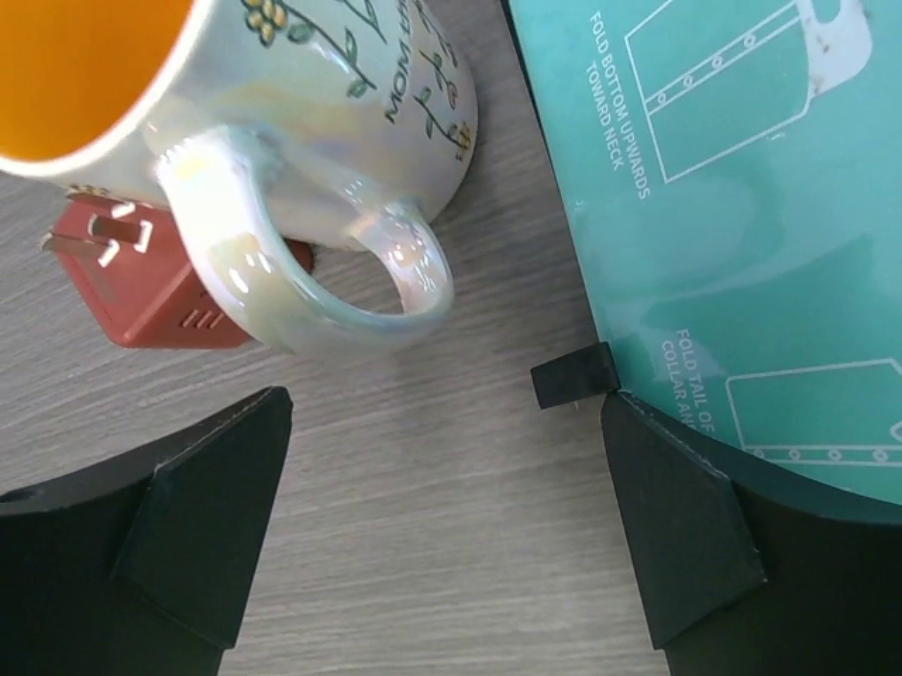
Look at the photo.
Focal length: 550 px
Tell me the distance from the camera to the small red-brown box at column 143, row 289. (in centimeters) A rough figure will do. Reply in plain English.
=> Maybe 18 centimetres.
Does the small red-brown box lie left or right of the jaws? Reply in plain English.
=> Hmm, left.
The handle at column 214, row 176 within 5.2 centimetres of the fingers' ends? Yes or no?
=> no
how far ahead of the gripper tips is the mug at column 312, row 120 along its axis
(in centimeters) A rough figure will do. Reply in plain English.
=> 3 centimetres or so.
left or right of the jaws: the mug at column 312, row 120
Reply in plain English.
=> left
